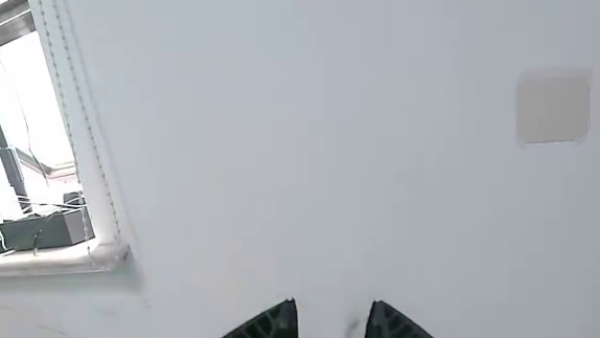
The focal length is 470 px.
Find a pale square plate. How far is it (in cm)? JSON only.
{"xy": [554, 107], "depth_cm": 41.2}
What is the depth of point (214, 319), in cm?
63.7
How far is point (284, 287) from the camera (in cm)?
57.7
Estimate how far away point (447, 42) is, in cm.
42.9
